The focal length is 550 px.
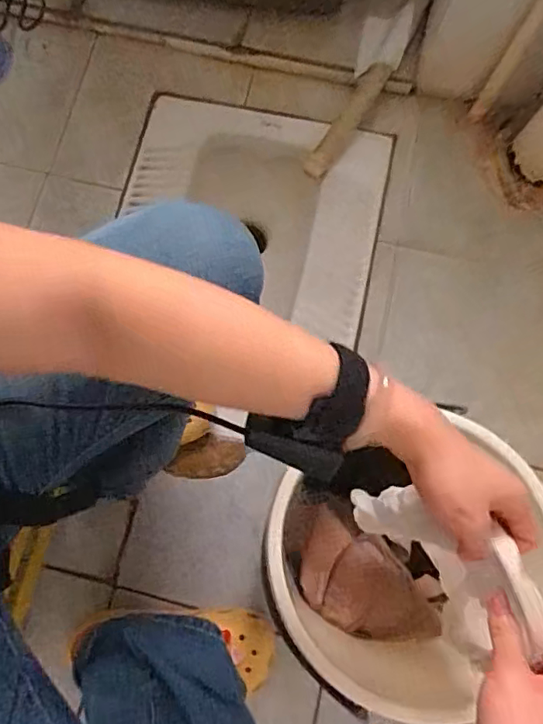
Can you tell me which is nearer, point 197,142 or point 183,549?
point 183,549

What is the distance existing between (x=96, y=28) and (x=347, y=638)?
106.3 cm

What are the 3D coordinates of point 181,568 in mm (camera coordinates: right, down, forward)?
(-131, 285, 773)

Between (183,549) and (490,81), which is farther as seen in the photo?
(490,81)

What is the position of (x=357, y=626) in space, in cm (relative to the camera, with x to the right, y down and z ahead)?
(10.0, 32.3, 71.6)

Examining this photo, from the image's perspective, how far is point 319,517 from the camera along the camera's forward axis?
28.30 inches

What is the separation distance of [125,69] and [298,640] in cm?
96.9

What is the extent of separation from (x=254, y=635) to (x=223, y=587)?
0.265 ft

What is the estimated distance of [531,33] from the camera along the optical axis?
2.764ft

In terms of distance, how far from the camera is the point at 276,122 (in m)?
0.934

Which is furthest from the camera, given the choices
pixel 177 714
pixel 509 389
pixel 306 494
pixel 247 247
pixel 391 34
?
pixel 391 34

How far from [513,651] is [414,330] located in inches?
21.64

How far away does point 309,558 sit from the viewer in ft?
2.344

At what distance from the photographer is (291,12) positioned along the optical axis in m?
0.925

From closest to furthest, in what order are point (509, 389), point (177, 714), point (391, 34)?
point (177, 714)
point (509, 389)
point (391, 34)

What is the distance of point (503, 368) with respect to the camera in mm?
863

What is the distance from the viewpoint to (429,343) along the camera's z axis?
88.0cm

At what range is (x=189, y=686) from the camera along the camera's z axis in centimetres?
61.4

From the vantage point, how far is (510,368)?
86.2 cm

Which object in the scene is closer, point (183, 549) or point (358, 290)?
point (183, 549)

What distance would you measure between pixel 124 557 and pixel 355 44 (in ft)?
2.953

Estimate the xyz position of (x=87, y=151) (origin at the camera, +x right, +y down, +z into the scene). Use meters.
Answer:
(-0.325, -0.370, 0.910)

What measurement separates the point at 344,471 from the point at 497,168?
0.591m
